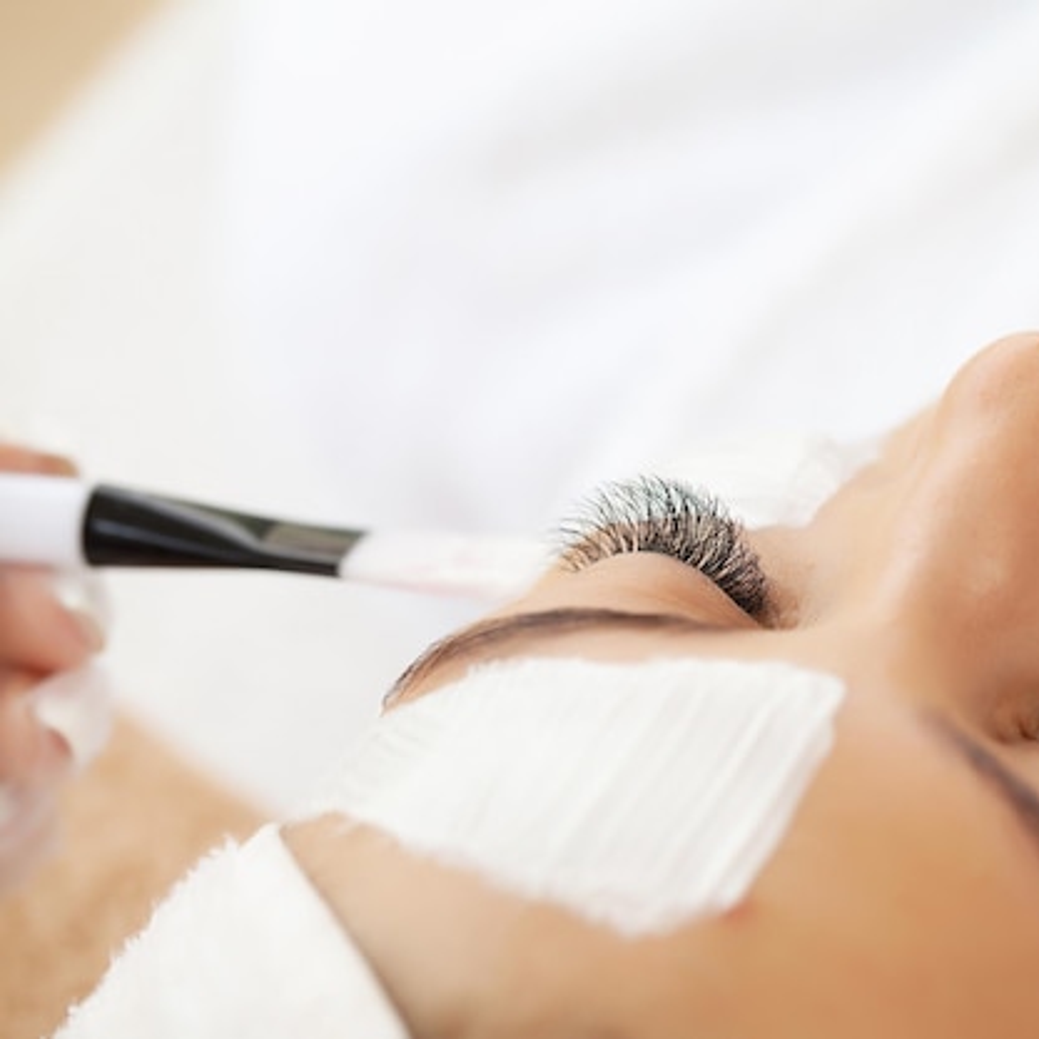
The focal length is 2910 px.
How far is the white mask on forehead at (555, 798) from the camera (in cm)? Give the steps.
Edge pixels: (330, 795), (804, 795)
Physical size ≈ 5.3 cm
Apparent size = 804 - 330 = 474 px
Depth = focal length × physical size / apparent size = 2910 × 5.3 / 474 = 32.5 cm
